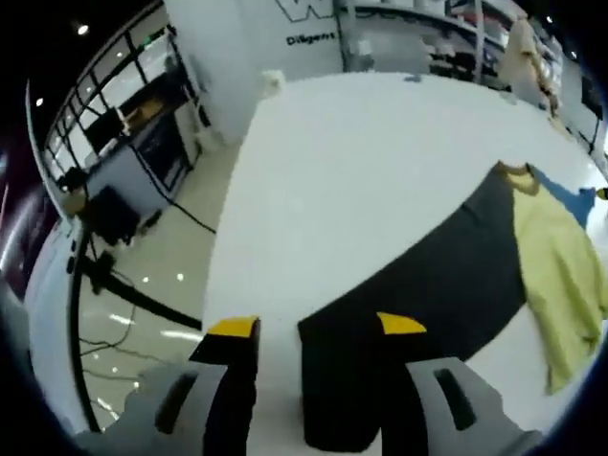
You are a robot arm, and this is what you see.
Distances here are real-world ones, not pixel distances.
* **Distance (the spot at pixel (284, 192), the spot at pixel (294, 57)):** 233.4 cm.
* **the spot at pixel (341, 243) camera range:** 20.5 cm.
* **the spot at pixel (363, 195) range from camera:** 23.7 cm.
* **camera depth of the spot at pixel (176, 180):** 167.0 cm.
* **lens-to-spot at pixel (284, 192) distance:** 26.4 cm.
